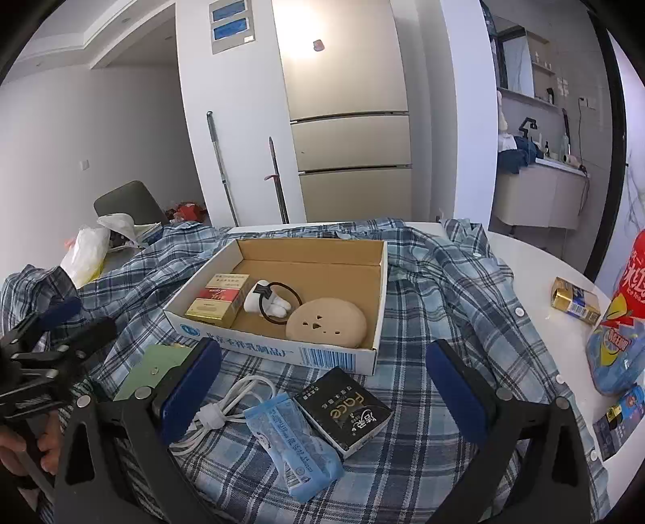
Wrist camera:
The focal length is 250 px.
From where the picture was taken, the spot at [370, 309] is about 11.1 in away.
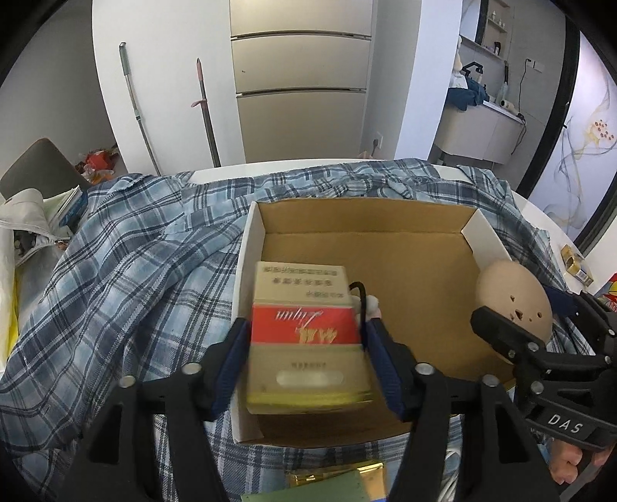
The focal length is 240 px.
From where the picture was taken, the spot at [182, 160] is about 52.8 in away.
